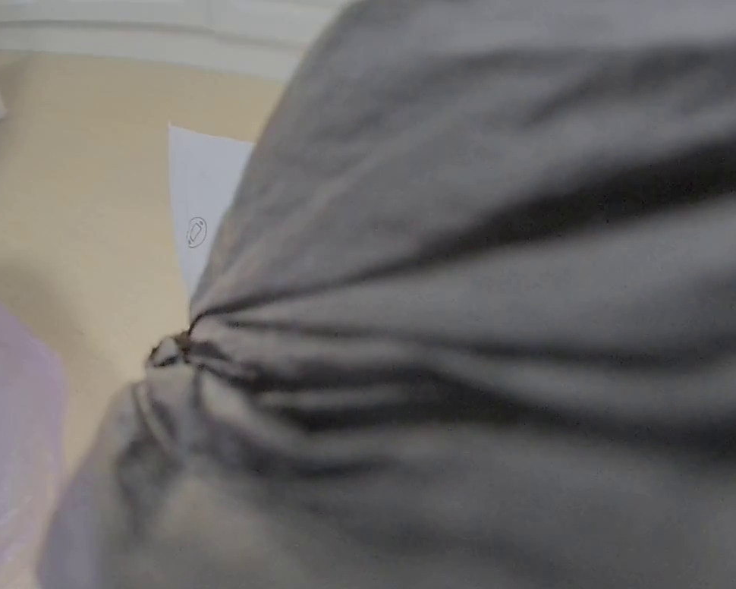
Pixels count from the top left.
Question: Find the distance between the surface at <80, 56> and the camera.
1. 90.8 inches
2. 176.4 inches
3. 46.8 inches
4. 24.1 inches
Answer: 4.

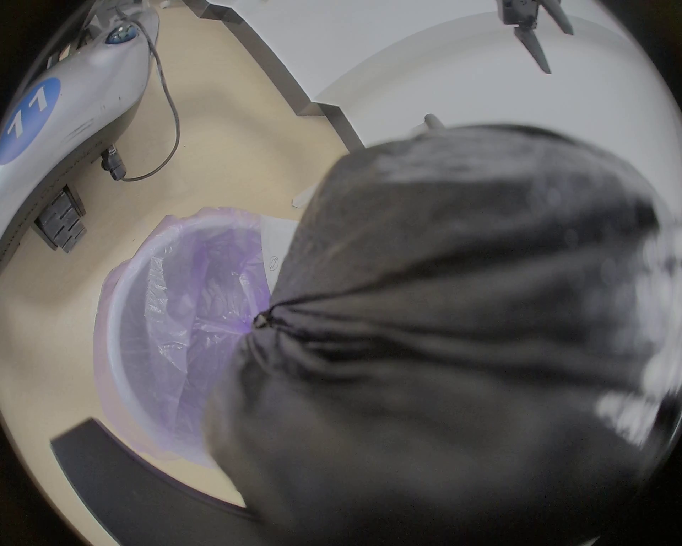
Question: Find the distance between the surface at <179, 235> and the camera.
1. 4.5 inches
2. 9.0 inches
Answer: 1.

